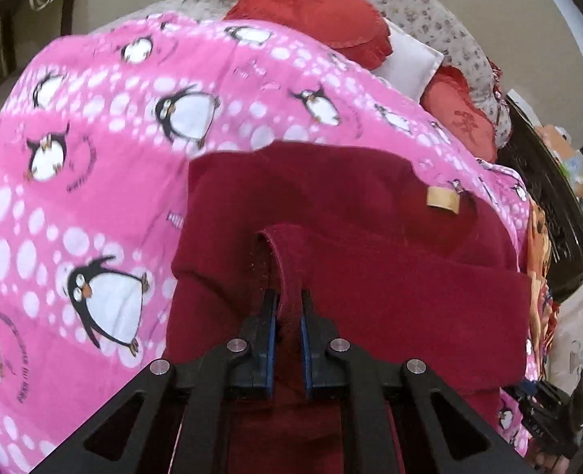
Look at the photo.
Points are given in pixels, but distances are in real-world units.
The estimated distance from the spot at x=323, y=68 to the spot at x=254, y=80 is 0.089 m.
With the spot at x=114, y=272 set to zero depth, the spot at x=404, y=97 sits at 0.197 m.
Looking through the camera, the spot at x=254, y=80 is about 0.178 m away.
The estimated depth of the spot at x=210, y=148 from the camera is 0.162 m.
